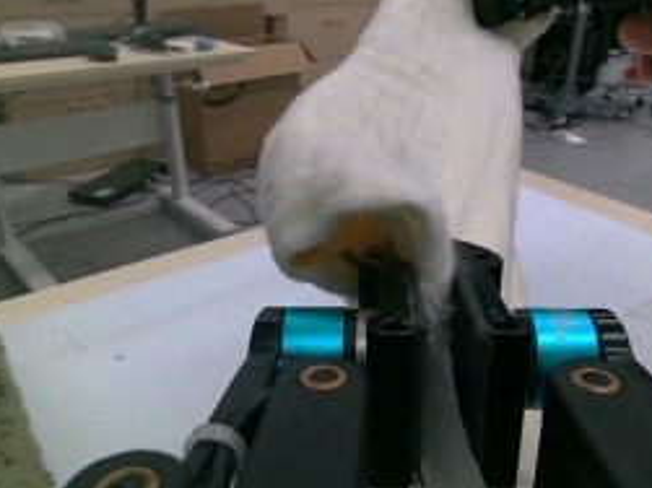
the point at 115,45 observed depth = 169.0 cm.
the point at 177,429 observed depth = 35.0 cm.
the point at 281,411 observed depth = 6.7 cm.
the point at 237,190 observed depth = 244.2 cm.
the point at 588,50 observed depth = 362.6 cm.
the point at 593,273 observed depth = 50.5 cm.
distance from camera to the point at 302,442 = 6.3 cm.
